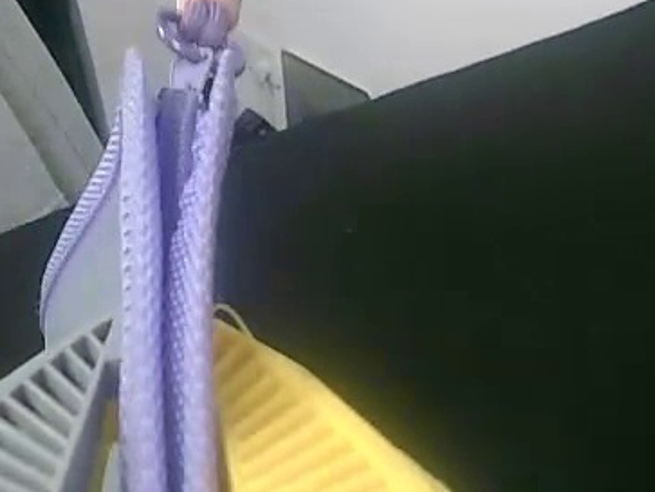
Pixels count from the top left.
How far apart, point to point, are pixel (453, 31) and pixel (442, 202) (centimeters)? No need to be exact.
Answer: About 57 cm, straight-line.
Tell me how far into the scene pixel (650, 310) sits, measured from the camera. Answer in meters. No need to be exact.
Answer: It's 0.40 m away.
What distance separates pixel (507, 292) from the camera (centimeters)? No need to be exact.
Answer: Somewhere near 43 cm.
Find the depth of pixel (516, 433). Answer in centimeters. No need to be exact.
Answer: Roughly 35 cm.
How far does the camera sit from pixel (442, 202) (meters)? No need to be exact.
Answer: Pixel (442, 202) sits about 0.50 m away.
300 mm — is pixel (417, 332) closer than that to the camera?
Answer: no
